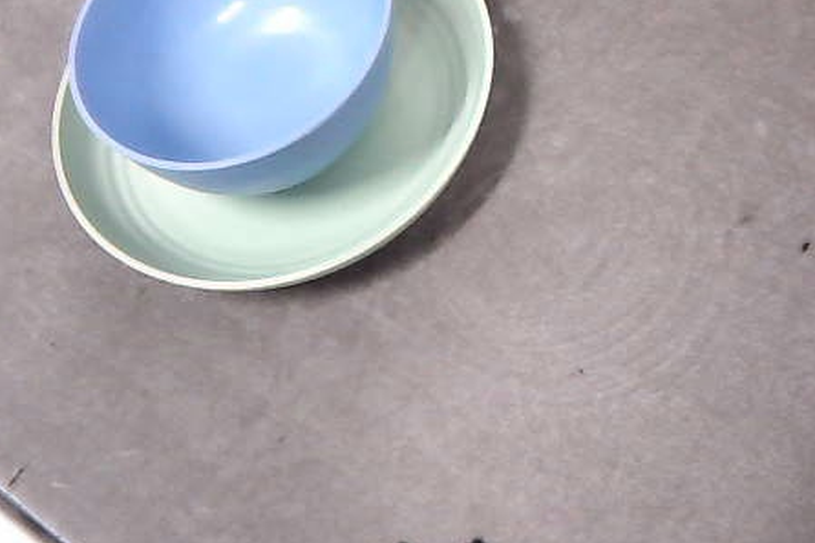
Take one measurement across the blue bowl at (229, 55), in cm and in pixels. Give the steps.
Real span ≈ 13.1 cm
Edge pixels: (70, 64), (388, 64)
Apparent span = 388 − 70 = 318 px
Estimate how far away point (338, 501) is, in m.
0.316
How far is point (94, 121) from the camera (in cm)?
32.8
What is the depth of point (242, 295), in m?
0.356
